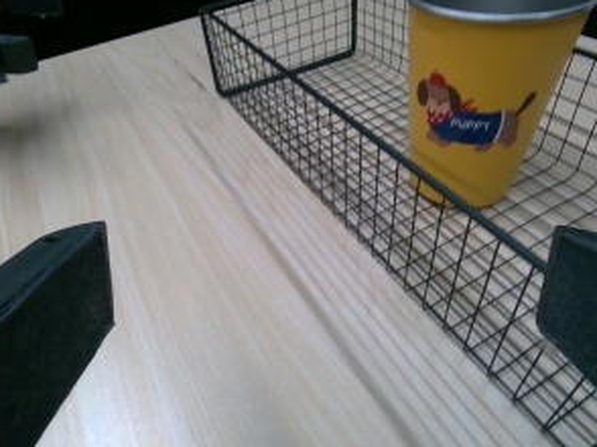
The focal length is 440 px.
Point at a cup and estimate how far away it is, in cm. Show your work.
Position in the image: (492, 82)
Endpoints: (408, 28), (548, 97)
Size in the image = √((548 − 408)² + (97 − 28)²) = 156 px
Real size ≈ 7.3 cm
Distance from the camera = focal length × real size / size in the image = 440 × 7.3 / 156 = 20.6 cm
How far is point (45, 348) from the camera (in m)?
0.07
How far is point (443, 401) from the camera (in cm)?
18.0
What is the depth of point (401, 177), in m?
0.28
